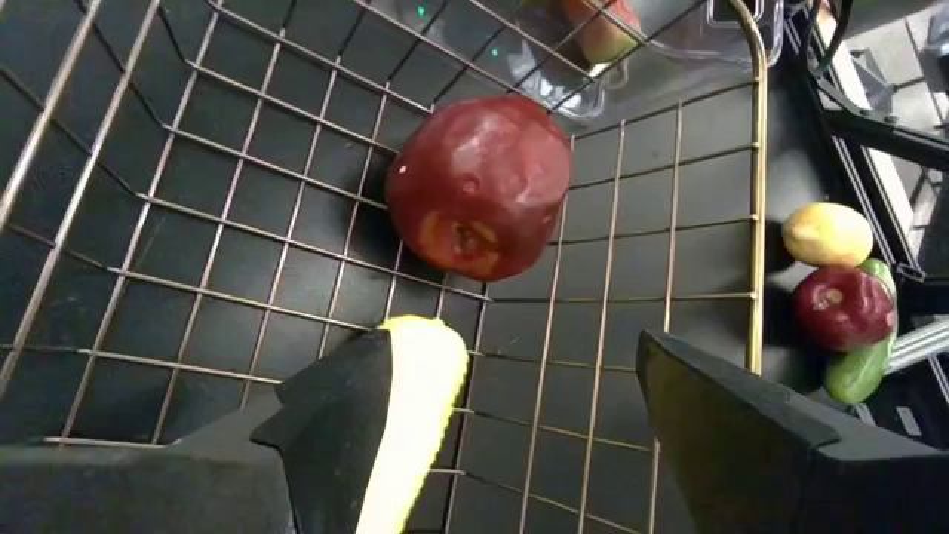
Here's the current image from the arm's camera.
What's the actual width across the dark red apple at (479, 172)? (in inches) Close to 2.5 in.
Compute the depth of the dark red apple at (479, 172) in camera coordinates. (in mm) Estimated at 170 mm.
